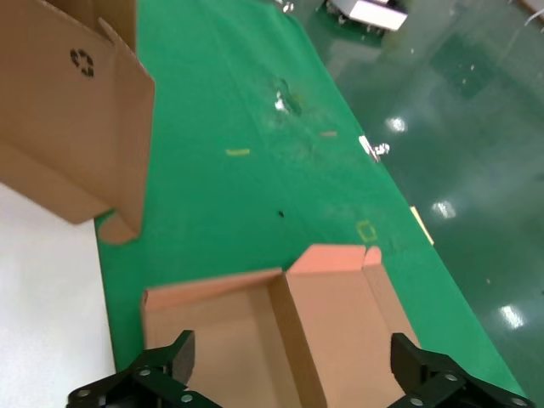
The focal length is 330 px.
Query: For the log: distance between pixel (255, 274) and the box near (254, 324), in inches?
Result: About 2.8 in.
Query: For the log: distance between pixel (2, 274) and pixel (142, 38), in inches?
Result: About 20.1 in.
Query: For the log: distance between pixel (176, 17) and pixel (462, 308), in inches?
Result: About 33.5 in.
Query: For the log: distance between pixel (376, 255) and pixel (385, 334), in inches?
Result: About 5.1 in.
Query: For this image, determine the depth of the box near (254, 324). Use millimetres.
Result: Roughly 437 mm from the viewpoint.
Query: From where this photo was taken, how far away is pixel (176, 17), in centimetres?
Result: Roughly 74.1 cm.
